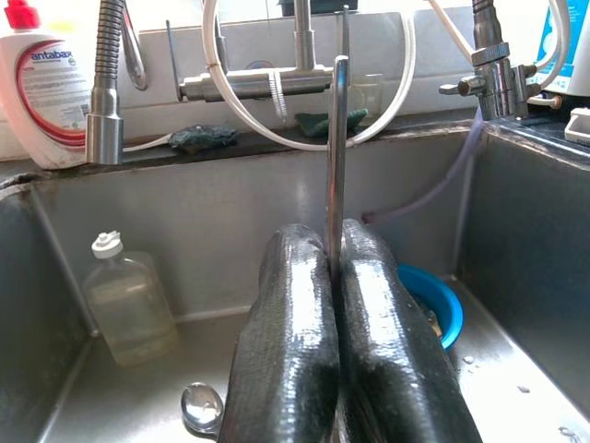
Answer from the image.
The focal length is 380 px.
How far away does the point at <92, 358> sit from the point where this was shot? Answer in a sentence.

The point at <92, 358> appears at a camera distance of 434 mm.

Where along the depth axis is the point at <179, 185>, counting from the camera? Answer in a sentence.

The distance from the camera to the point at <179, 185> is 409 mm.

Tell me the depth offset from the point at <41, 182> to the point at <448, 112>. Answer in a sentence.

The range offset of the point at <448, 112> beyond the point at <41, 182> is 78 mm.

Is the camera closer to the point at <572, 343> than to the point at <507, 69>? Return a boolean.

False

